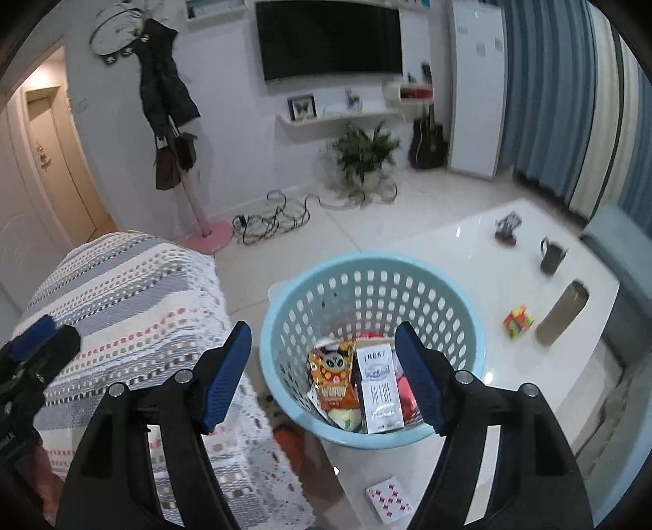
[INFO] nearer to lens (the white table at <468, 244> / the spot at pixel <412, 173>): The white table at <468, 244>.
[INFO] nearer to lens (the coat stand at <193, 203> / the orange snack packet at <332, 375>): The orange snack packet.
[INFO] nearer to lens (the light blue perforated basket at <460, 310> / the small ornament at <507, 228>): The light blue perforated basket.
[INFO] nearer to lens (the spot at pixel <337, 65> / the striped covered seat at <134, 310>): The striped covered seat at <134, 310>.
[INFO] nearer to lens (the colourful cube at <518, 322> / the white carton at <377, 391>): The white carton.
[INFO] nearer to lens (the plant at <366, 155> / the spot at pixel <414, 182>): The plant at <366, 155>.
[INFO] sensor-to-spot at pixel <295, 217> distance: 1.67 metres.
